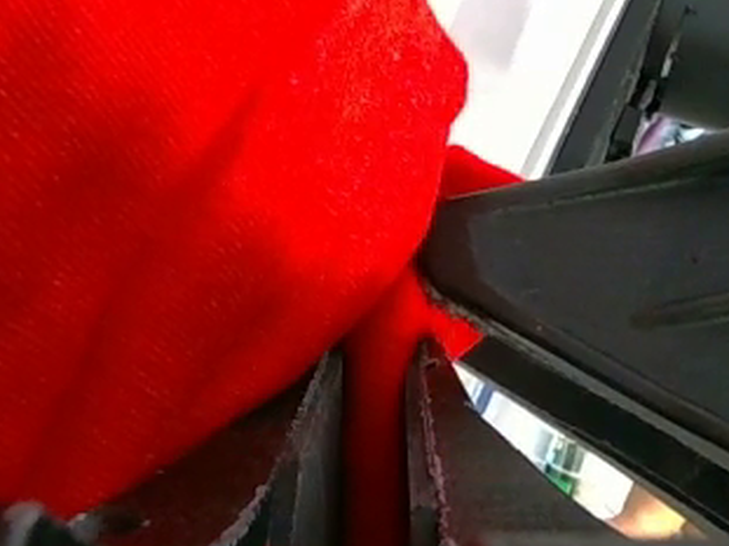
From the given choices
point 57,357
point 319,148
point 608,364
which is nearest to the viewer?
point 57,357

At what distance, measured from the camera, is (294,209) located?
0.106m

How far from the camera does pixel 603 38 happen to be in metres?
0.299

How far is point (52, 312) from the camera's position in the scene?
79 mm

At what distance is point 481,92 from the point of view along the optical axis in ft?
0.646

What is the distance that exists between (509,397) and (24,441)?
0.108m

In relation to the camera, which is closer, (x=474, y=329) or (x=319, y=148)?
(x=319, y=148)

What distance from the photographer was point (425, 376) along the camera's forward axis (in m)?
0.120

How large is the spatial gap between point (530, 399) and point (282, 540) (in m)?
0.093

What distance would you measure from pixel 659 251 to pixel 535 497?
0.205ft

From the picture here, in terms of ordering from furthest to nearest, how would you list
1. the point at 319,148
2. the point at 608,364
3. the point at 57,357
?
the point at 608,364
the point at 319,148
the point at 57,357

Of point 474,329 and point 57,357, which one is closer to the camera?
point 57,357

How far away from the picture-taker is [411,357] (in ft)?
0.430

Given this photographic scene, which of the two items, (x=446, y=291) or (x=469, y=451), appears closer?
(x=469, y=451)

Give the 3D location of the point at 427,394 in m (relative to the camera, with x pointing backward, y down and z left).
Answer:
(-0.113, 0.015, -0.008)

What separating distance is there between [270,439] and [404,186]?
4.5 centimetres

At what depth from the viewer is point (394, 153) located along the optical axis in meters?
0.125

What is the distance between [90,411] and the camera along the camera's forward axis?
0.287 ft

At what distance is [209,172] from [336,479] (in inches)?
2.03

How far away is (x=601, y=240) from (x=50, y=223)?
0.085 m

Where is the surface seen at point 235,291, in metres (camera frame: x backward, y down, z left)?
(-0.101, 0.002, 0.014)

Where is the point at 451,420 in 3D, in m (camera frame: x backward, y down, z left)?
(-0.104, 0.017, -0.010)

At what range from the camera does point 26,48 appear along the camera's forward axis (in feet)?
0.217
